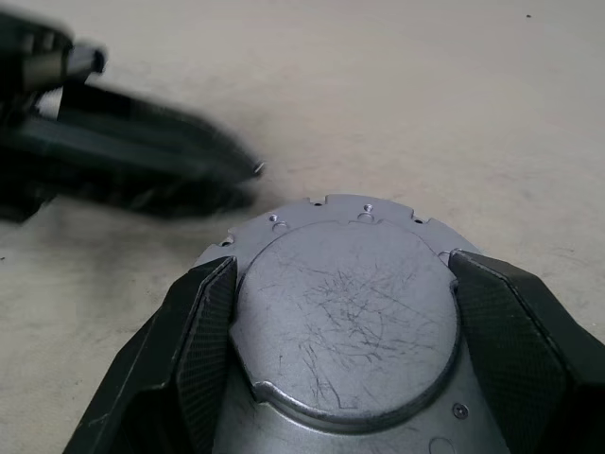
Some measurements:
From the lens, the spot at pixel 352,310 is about 9.4 cm away.
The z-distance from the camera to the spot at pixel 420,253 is 10.3 cm.
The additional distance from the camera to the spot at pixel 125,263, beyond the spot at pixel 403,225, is 2.7 cm.
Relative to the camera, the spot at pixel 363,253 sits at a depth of 10.4 cm.
